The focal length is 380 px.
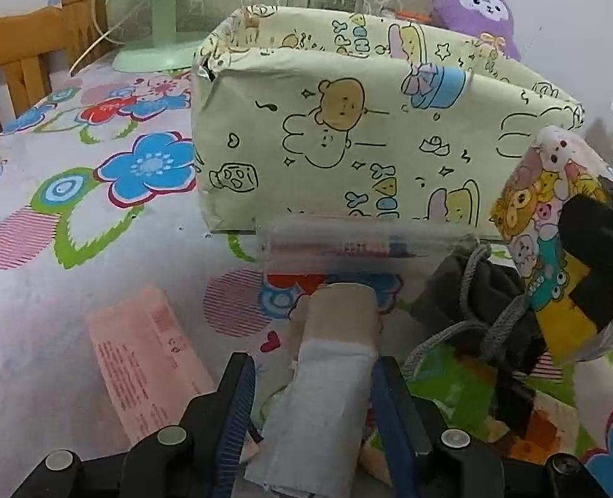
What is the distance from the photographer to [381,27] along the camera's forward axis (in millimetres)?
256

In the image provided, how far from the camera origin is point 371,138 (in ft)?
0.533

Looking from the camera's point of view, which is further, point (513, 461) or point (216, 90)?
point (216, 90)

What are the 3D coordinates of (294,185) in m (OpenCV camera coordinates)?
(-0.006, -0.030, 0.178)

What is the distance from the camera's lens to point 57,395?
0.126 metres

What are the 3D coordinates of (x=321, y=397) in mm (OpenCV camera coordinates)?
(5, 50, 121)

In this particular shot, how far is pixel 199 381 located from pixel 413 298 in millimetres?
106

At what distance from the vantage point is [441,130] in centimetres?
16.2

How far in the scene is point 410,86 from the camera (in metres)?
0.145

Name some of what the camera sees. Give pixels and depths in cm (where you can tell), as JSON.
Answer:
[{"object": "clear pencil case", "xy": [355, 244]}, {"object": "pink packet", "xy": [146, 366], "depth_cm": 13.2}, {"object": "cartoon-print fabric box", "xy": [355, 141], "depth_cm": 16.4}, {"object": "cartoon-print tissue pack", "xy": [549, 229], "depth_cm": 11.2}, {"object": "small white-and-tan tissue pack", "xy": [321, 416], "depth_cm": 11.6}]

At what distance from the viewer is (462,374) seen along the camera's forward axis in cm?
12.2

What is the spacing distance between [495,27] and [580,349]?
1.799 feet

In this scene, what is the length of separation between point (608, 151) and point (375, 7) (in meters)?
0.681

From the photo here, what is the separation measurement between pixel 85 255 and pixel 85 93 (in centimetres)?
30.6

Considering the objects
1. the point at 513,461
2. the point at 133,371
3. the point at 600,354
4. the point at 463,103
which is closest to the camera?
the point at 513,461

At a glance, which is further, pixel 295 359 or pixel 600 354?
pixel 295 359

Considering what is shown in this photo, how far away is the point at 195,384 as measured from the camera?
12.9 centimetres

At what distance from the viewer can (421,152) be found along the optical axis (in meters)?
0.170
